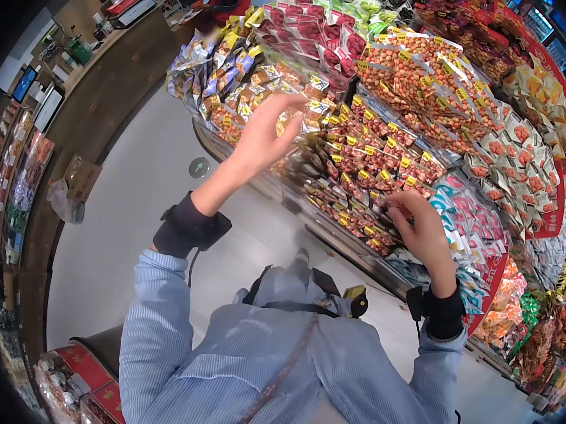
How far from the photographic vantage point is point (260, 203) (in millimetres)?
1451

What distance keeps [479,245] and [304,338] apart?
45.6 centimetres

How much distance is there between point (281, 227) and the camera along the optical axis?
55.94 inches

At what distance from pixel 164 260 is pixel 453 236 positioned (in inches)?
21.83

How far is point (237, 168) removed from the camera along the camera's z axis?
266 millimetres

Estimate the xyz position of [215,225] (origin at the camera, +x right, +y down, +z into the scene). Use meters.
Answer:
(-0.109, 0.021, 0.337)

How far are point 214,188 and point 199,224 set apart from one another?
2.46 inches

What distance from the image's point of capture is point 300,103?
263 millimetres

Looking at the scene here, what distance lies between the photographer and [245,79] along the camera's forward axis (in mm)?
533

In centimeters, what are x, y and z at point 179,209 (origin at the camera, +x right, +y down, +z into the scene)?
(-15.2, -0.5, 29.6)

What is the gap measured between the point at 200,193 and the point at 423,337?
0.439m

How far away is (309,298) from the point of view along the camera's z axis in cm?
43.7

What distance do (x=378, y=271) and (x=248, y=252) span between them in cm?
112.0

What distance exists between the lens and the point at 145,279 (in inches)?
9.80

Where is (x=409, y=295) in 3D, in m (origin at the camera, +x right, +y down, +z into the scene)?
(0.213, 0.142, 0.304)

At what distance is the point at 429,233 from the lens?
231 millimetres

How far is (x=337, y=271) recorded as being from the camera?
4.170 ft

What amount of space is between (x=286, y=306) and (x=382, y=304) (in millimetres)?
1085

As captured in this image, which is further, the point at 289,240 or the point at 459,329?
the point at 289,240
